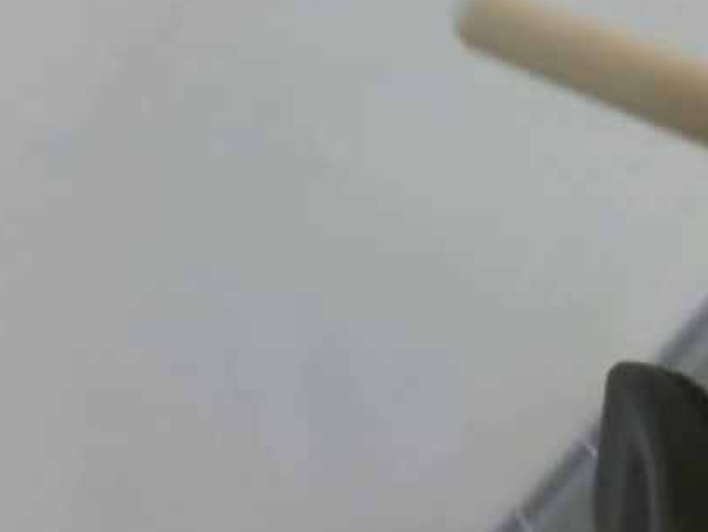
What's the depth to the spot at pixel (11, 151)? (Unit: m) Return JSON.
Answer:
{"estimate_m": 0.386}
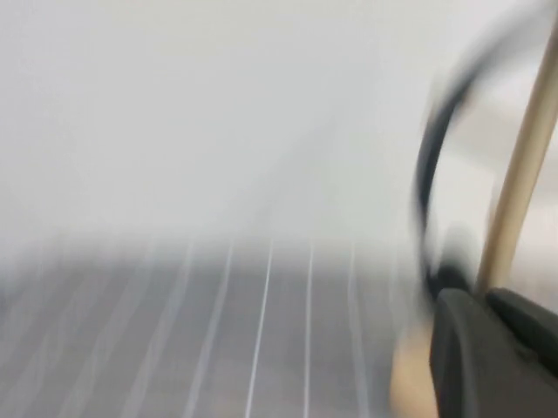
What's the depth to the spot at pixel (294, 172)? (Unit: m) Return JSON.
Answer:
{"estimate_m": 0.663}
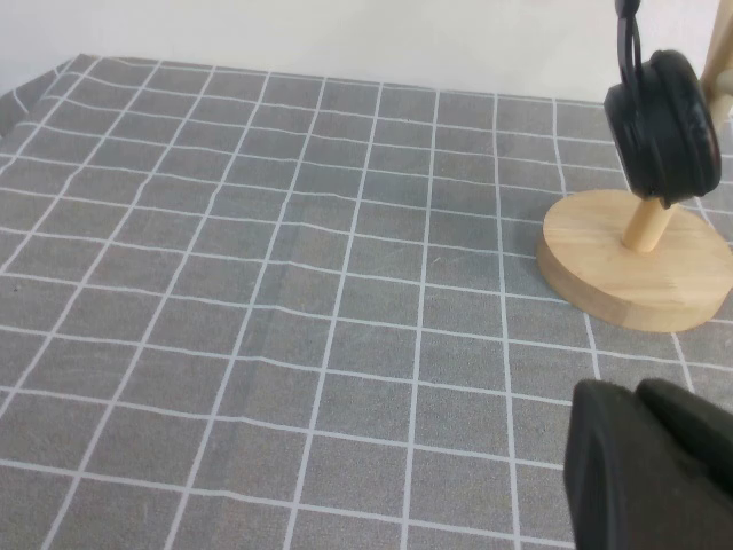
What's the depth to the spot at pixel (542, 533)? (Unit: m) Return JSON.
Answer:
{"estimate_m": 0.317}
